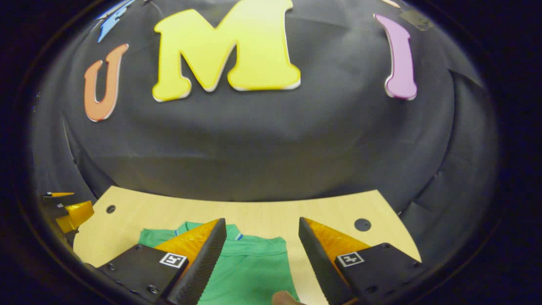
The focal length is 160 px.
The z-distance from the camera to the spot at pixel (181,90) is 12.0 in.
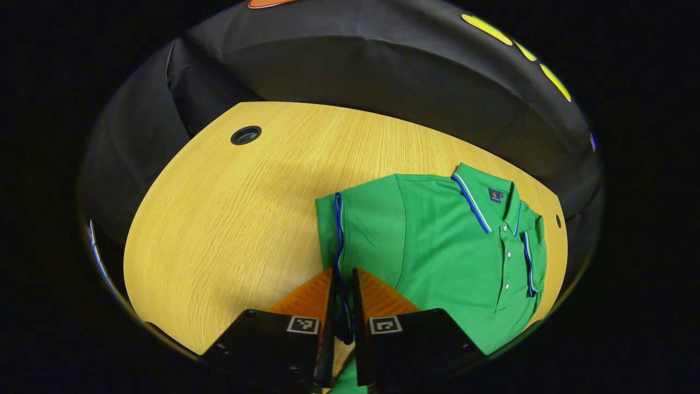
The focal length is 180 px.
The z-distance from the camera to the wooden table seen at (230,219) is 6.1 in.
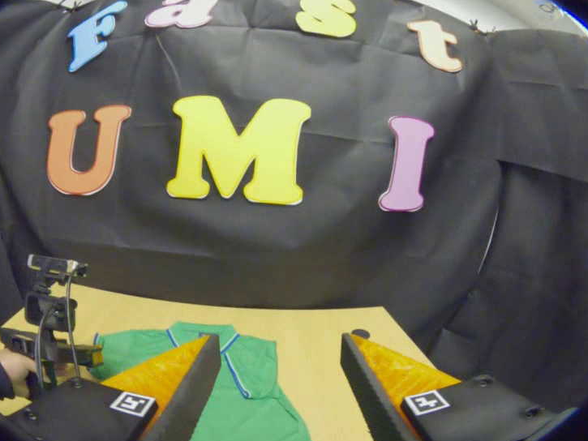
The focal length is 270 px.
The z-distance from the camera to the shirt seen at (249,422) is 11.8 in.
